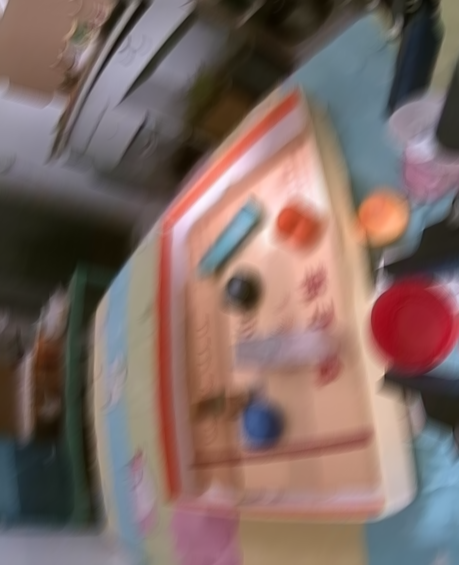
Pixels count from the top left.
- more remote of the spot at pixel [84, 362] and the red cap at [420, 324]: the spot at pixel [84, 362]
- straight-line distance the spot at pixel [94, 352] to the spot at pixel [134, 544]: 40 cm
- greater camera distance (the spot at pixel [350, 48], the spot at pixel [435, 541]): the spot at pixel [350, 48]
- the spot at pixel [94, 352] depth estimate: 72 cm
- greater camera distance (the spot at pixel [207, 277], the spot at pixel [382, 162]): the spot at pixel [207, 277]
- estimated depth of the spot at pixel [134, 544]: 43 cm
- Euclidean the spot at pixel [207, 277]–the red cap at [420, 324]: 26 cm
